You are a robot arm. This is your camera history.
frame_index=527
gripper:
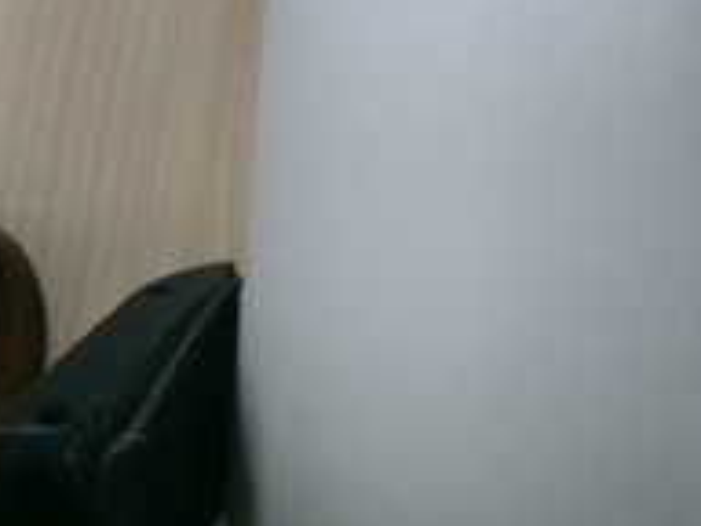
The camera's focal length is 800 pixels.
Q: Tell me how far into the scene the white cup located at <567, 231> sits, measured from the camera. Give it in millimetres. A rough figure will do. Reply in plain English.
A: The distance between the lens and the white cup located at <567, 231> is 61 millimetres.
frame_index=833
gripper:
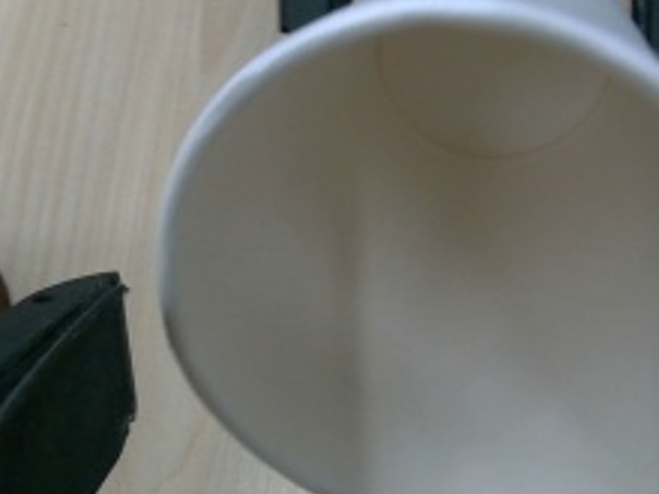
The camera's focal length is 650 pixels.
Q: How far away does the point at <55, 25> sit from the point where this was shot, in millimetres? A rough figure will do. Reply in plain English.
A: Relative to the camera, the point at <55, 25> sits at a depth of 292 millimetres.
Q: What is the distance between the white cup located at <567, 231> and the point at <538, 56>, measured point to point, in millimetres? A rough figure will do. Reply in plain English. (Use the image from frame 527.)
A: The white cup located at <567, 231> and the point at <538, 56> sit about 14 millimetres from each other.
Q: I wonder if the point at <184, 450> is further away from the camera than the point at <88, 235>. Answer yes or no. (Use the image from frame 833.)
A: no
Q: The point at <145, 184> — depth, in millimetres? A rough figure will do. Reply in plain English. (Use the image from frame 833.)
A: In camera coordinates, the point at <145, 184> has a depth of 242 millimetres.
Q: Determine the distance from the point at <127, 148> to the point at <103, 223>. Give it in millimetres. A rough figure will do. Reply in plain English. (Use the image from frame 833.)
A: The real-world distance between the point at <127, 148> and the point at <103, 223> is approximately 31 millimetres.
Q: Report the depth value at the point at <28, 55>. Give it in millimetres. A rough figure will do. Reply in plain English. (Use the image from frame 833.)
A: The point at <28, 55> lies at roughly 290 millimetres from the camera.
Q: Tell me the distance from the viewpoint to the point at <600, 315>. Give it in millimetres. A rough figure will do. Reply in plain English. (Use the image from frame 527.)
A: As far as I can tell, the point at <600, 315> is 62 millimetres from the camera.
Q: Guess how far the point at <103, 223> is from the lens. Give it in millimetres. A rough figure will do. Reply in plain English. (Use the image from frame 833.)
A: The distance between the lens and the point at <103, 223> is 241 millimetres.
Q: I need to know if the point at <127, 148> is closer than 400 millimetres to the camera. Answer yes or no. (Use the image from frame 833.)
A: yes
